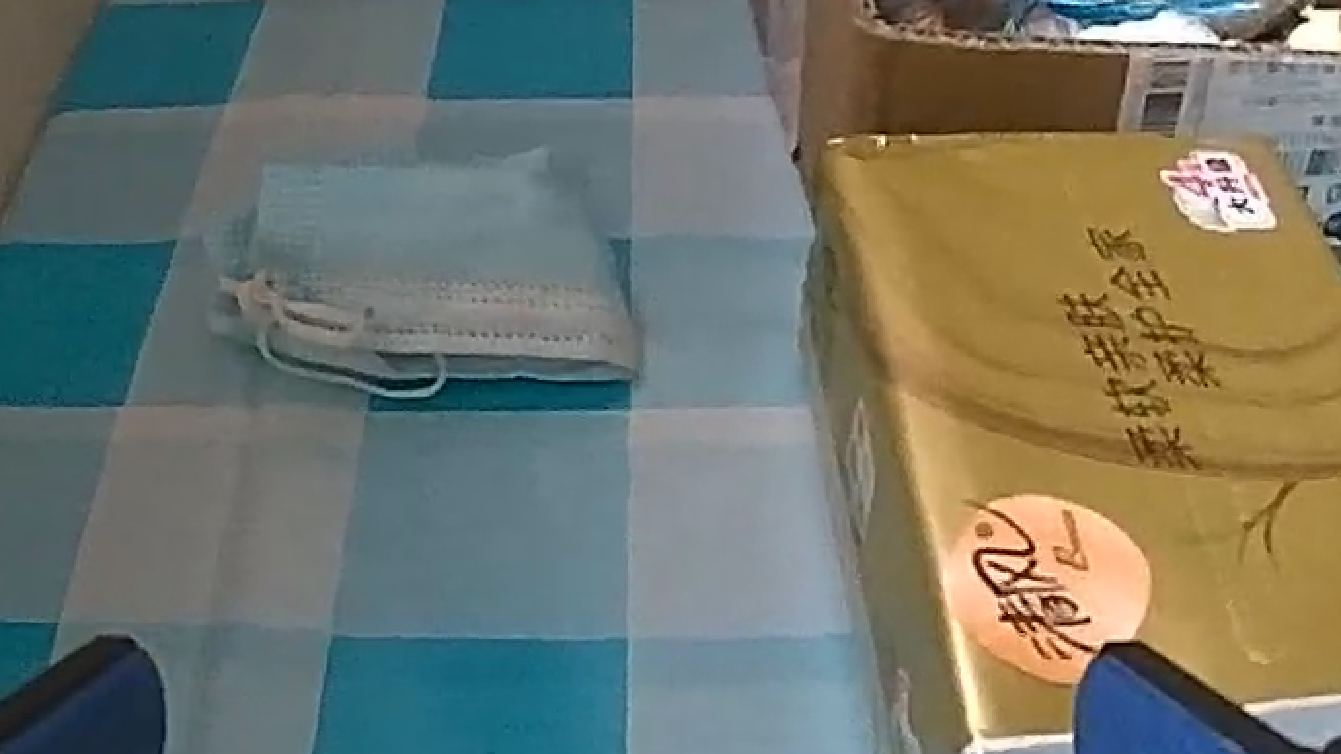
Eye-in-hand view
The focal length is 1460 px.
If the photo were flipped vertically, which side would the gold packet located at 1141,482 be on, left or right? right
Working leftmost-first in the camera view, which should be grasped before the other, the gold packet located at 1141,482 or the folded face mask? the folded face mask
